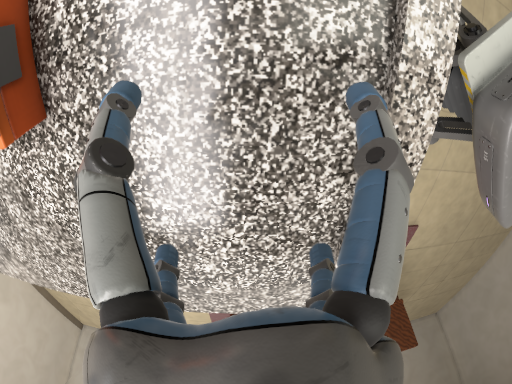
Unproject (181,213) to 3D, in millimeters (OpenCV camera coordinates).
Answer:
(-96, 28, 304)

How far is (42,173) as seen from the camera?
253 mm

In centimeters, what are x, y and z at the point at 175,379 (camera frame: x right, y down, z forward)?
(-1.2, 2.7, 2.7)

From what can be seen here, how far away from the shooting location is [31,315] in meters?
2.034

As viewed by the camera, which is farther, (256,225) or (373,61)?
(256,225)

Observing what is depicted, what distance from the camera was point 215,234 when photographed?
0.330m

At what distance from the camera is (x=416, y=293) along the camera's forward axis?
2.698 meters

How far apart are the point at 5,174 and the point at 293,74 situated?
0.453 m

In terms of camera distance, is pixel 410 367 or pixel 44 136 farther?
pixel 410 367

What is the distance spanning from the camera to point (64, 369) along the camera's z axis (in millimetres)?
2328

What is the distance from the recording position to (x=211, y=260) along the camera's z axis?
366mm

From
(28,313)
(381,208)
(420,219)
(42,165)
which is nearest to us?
(381,208)

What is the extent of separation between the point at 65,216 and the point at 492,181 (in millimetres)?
646

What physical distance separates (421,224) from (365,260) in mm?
2268

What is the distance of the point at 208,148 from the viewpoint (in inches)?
9.85

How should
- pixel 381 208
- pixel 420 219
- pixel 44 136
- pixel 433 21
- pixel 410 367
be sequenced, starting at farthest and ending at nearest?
pixel 410 367, pixel 420 219, pixel 44 136, pixel 433 21, pixel 381 208

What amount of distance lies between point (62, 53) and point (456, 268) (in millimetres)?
3915

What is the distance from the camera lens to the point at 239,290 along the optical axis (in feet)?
1.398

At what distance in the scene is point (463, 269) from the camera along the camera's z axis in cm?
250.4

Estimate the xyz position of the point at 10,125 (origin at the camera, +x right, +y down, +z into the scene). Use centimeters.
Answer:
(-24.7, -6.7, 14.9)

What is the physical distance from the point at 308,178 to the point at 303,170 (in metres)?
0.013

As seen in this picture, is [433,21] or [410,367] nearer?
[433,21]

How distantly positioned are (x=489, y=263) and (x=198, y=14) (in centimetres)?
455.0
